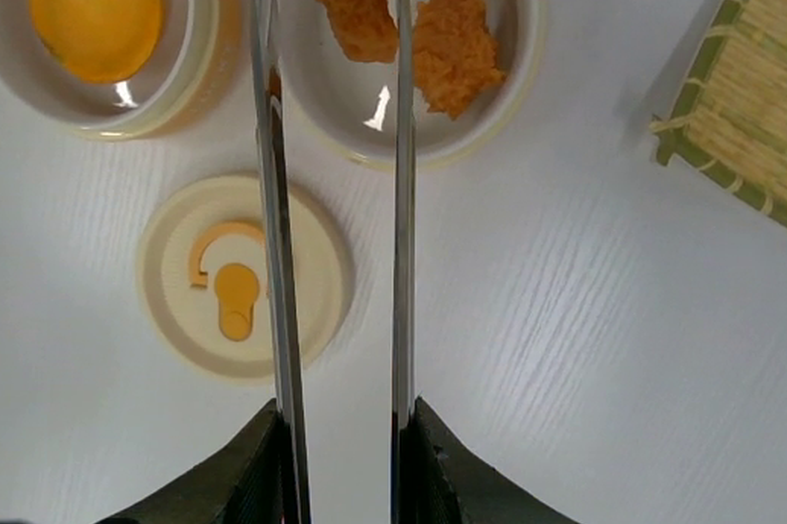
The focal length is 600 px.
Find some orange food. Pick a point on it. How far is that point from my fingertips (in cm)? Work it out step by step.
Where the fingertips would meet: pixel (348, 403), depth ≈ 14.9 cm
Orange food: pixel (456, 50), depth ≈ 24.4 cm
Forward = object depth - fingertip depth = 24.4 - 14.9 = 9.5 cm
Right of the fingertips ≈ 4.2 cm
Down from the fingertips ≈ -13.2 cm
Total distance = sqrt(forward^2 + right^2 + down^2) = sqrt(9.5^2 + 4.2^2 + (-13.2)^2) = 16.8 cm
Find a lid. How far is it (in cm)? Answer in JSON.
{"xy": [202, 275], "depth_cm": 31.9}
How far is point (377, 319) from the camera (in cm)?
33.0
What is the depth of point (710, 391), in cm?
31.6
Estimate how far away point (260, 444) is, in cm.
10.5
